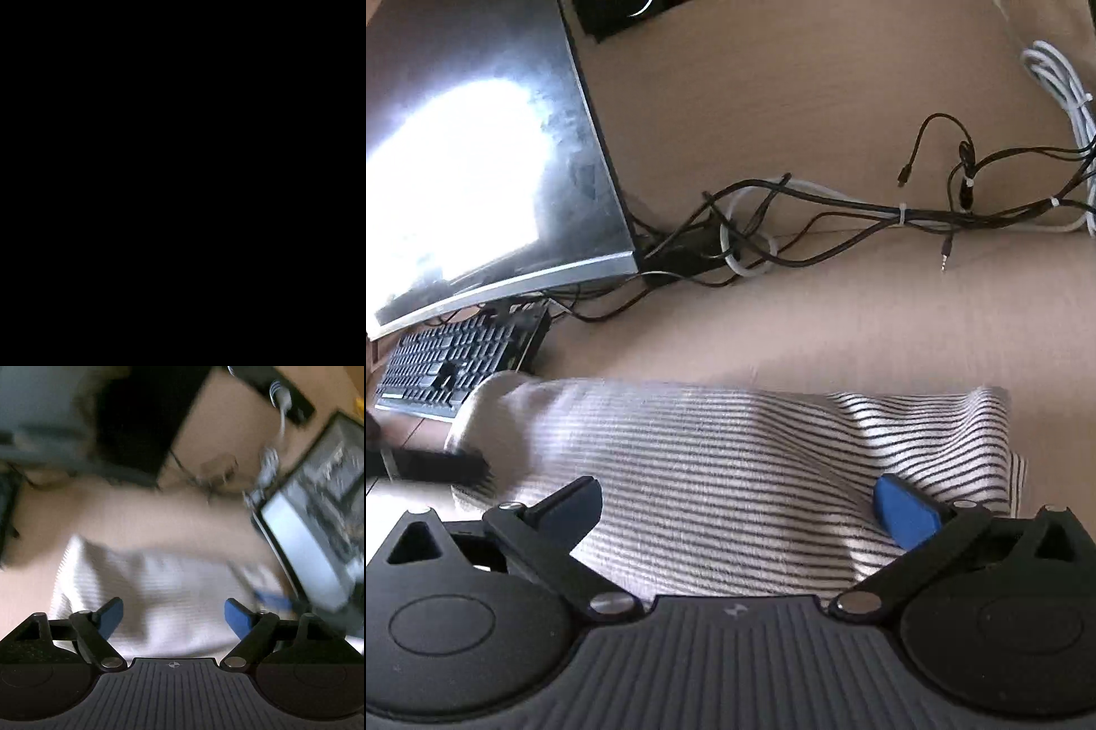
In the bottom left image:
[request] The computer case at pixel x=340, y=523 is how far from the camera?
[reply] The camera is 13.1 inches from the computer case at pixel x=340, y=523.
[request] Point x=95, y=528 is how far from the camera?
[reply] The camera is 11.2 inches from point x=95, y=528.
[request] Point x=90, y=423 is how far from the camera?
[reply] The camera is 6.7 inches from point x=90, y=423.
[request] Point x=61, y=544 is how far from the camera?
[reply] The camera is 9.5 inches from point x=61, y=544.
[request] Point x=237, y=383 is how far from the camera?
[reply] The camera is 12.4 inches from point x=237, y=383.
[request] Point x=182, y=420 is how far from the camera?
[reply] The camera is 7.6 inches from point x=182, y=420.
